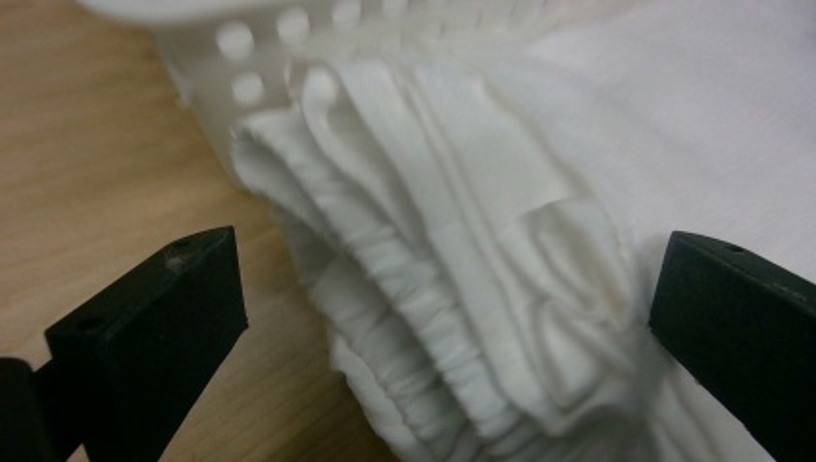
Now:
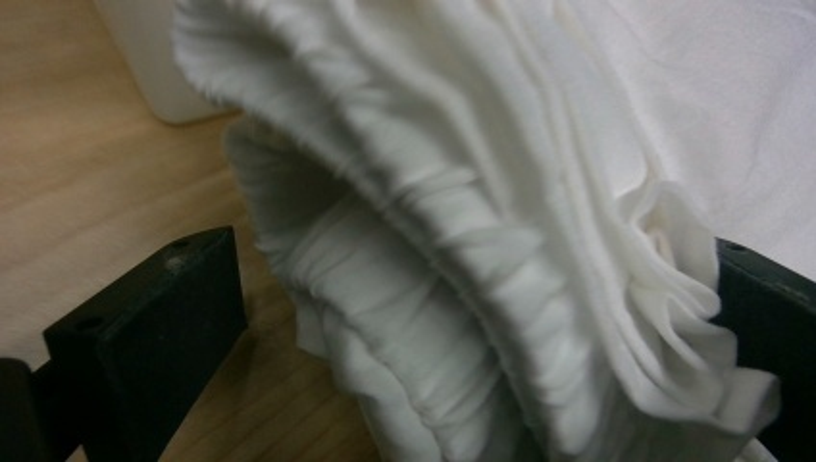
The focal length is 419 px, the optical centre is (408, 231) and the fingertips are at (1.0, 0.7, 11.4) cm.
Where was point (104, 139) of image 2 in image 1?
[202, 205]
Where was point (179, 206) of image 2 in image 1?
[250, 252]
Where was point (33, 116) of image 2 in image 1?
[160, 192]
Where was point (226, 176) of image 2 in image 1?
[277, 231]
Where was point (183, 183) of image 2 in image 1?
[253, 235]
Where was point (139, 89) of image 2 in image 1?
[222, 167]
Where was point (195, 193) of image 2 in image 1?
[260, 242]
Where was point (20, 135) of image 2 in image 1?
[152, 207]
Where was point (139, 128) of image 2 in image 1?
[223, 195]
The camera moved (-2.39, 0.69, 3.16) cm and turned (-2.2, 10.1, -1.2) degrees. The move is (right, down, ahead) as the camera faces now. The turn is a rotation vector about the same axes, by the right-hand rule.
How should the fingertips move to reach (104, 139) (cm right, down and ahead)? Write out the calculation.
In image 1: (202, 205)
Lens distortion: small
Corrected for the turn = (202, 205) rotated by (2.2, -10.1, 1.2) degrees = (100, 179)
Parallax in y = 179 - 139 = 40 px
Pixels from centre = 179 - 231 = -52 px
Depth = (focal length * move down - pixels from centre * move ahead) / parallax = (419 * 0.69 - (-52) * 3.16) / 40 = (289.11 - (-164.32)) / 40 = 453.43 / 40 = 11.3 cm
Right of the camera = (x - centre x) * depth / focal length = (104 - 408) * 11.3 / 419 = -8.2 cm
Down from the camera = (y - centre y) * depth / focal length = (139 - 231) * 11.3 / 419 = -2.5 cm
Offset = (right, down, depth) - fingertips = (-8.2, -2.5, 11.3) - (1.0, 0.7, 11.4) = (-9.2, -3.2, -0.1) cm
If I closed now, would that point be between the fingertips? no
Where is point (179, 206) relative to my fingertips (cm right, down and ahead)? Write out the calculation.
In image 1: (250, 252)
Lens distortion: small
Corrected for the turn = (250, 252) rotated by (2.2, -10.1, 1.2) degrees = (159, 233)
Parallax in y = 233 - 206 = 27 px
Pixels from centre = 233 - 231 = 2 px
Depth = (focal length * move down - pixels from centre * move ahead) / parallax = (419 * 0.69 - 2 * 3.16) / 27 = (289.11 - 6.32) / 27 = 282.79 / 27 = 10.5 cm
Right of the camera = (x - centre x) * depth / focal length = (179 - 408) * 10.5 / 419 = -5.7 cm
Down from the camera = (y - centre y) * depth / focal length = (206 - 231) * 10.5 / 419 = -0.6 cm
Offset = (right, down, depth) - fingertips = (-5.7, -0.6, 10.5) - (1.0, 0.7, 11.4) = (-6.7, -1.3, -0.9) cm
If I closed now, would that point be between the fingertips? no
